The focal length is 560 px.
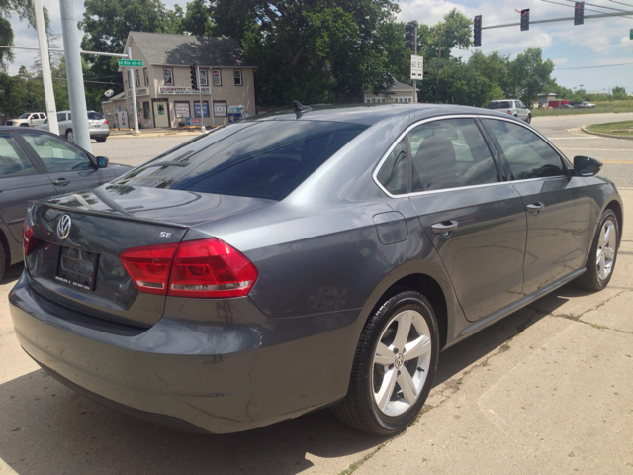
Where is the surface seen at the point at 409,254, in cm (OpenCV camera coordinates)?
(47, 9, 280)

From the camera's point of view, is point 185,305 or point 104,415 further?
point 104,415

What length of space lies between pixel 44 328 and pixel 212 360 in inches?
39.5

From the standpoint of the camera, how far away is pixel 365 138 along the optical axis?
9.71 ft

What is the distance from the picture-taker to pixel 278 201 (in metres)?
2.51

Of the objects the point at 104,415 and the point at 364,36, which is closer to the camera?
the point at 104,415

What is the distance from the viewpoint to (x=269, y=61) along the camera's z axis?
171 feet

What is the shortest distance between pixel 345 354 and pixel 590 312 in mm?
3085

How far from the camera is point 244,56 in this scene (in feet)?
181

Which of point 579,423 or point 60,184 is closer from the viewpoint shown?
point 579,423

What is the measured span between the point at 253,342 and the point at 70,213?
116cm

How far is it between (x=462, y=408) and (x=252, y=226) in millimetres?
1754

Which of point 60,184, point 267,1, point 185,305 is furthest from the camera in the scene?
point 267,1

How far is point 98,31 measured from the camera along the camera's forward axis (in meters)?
71.7

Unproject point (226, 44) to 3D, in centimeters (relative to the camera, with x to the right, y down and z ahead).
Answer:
(-888, -1919, 5556)

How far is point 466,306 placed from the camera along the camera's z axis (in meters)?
3.33

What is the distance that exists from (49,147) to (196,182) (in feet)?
13.2

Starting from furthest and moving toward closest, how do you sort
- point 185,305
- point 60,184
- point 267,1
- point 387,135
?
point 267,1 → point 60,184 → point 387,135 → point 185,305

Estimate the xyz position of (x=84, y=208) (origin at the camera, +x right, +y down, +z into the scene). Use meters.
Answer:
(-1.10, -0.14, 2.65)

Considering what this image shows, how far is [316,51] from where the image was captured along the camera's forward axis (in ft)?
149

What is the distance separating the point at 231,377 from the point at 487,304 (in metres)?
1.95

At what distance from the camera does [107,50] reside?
240ft

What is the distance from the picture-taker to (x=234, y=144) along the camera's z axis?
3291 millimetres
